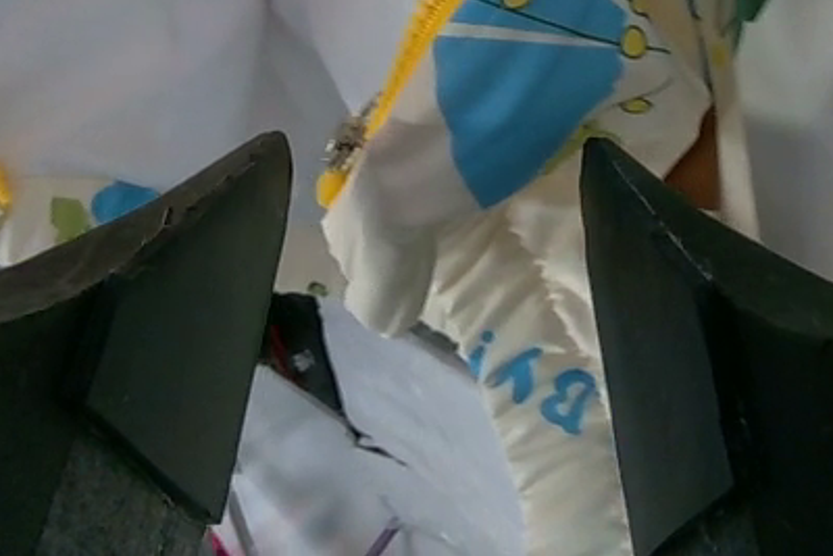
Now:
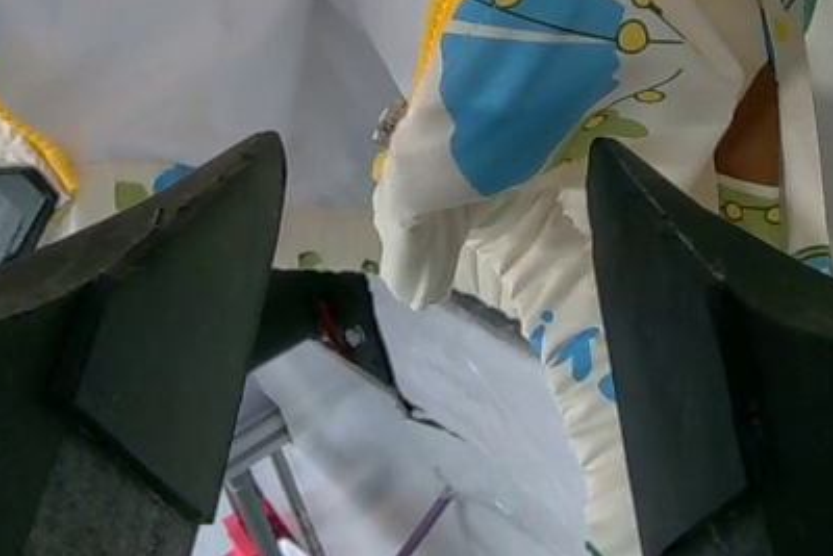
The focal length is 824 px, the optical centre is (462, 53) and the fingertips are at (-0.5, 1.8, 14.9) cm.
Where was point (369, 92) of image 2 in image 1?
[320, 112]
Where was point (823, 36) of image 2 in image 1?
[749, 62]
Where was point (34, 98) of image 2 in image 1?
out of view
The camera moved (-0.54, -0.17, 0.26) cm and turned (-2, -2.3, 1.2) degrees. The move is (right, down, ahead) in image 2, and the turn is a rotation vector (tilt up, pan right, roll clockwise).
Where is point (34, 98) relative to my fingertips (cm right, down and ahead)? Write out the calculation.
Match in image 1: out of view, so can't triangulate
Depth by eye ≈ 23.5 cm
Right of the camera = (x - centre x) × depth / focal length = (34 - 462) × 23.5 / 824 = -12.2 cm
Down from the camera = (y - centre y) × depth / focal length = (98 - 53) × 23.5 / 824 = 1.3 cm
Offset = (right, down, depth) - fingertips = (-12.2, 1.3, 23.5) - (-0.5, 1.8, 14.9) = (-11.7, -0.5, 8.6) cm
If I closed now, would that point be between the fingertips? no
